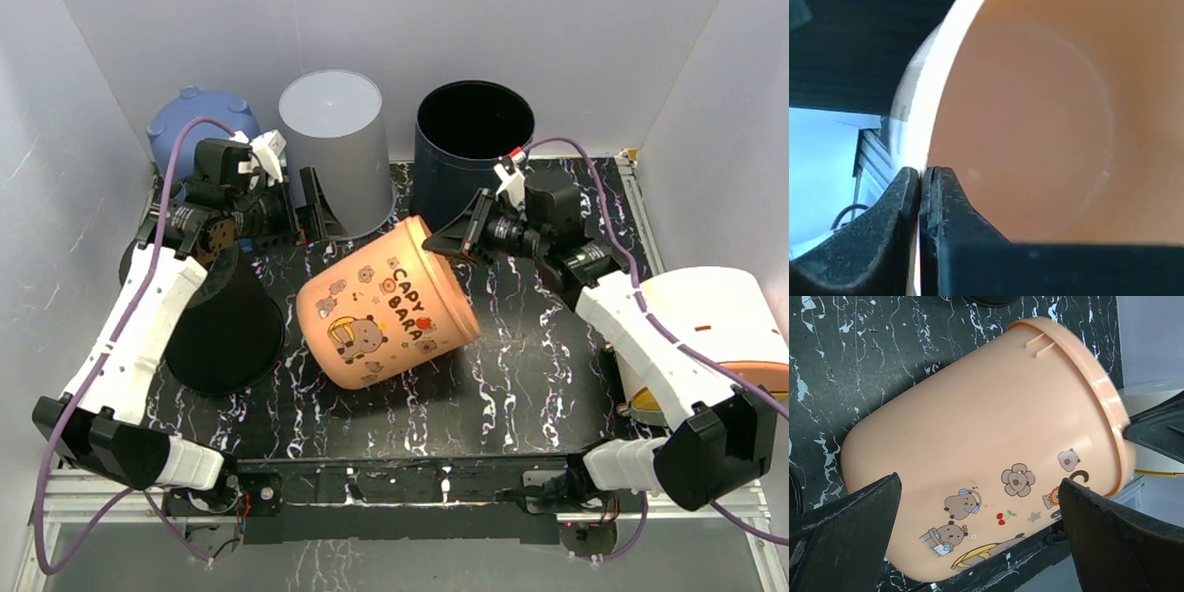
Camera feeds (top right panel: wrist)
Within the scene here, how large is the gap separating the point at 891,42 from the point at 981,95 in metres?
0.257

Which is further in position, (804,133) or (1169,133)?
(804,133)

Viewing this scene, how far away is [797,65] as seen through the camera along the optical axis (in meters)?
0.423

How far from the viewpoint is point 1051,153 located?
23.5cm

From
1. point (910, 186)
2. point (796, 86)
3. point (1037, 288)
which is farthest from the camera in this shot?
point (796, 86)

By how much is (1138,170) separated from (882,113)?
0.322 metres

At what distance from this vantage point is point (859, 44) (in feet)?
1.408

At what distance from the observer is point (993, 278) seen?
3.5cm

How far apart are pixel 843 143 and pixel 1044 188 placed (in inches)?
27.27

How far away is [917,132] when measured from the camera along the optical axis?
0.481 feet

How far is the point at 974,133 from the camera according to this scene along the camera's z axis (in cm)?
21.4

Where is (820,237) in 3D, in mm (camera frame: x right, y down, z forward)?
(-324, 173, 928)

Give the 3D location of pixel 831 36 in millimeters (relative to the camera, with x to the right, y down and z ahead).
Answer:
(-138, -99, 415)

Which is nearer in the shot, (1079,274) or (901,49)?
(1079,274)

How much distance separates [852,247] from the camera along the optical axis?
0.081 m

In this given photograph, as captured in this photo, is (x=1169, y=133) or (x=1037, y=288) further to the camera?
(x=1169, y=133)

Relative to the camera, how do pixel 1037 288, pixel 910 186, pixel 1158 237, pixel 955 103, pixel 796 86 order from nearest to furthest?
1. pixel 1037 288
2. pixel 910 186
3. pixel 955 103
4. pixel 1158 237
5. pixel 796 86

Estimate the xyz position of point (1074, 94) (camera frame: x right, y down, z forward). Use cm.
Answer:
(4.1, -2.6, 23.6)

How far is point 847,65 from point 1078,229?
0.935ft

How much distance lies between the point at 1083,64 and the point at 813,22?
266mm

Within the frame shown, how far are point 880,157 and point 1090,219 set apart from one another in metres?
0.633

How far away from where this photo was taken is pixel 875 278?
6.9 cm

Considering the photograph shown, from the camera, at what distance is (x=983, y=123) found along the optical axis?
0.706 feet
